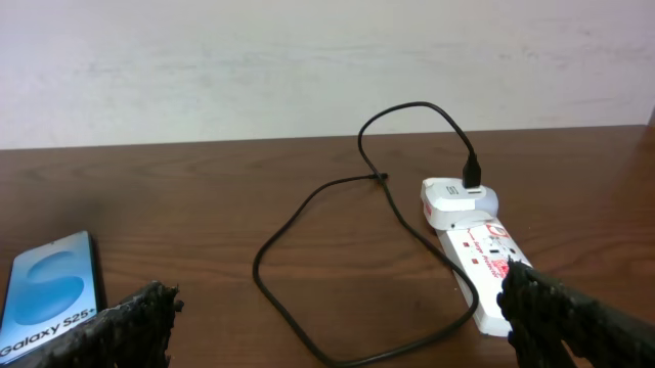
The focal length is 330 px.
end effector lateral offset to the white adapter located at (461,209):
0.13 meters to the right.
distance from fingertips to the phone:
0.35 meters.
forward distance from the fingertips along the approach axis to the white adapter located at (461,209):
0.21 meters.
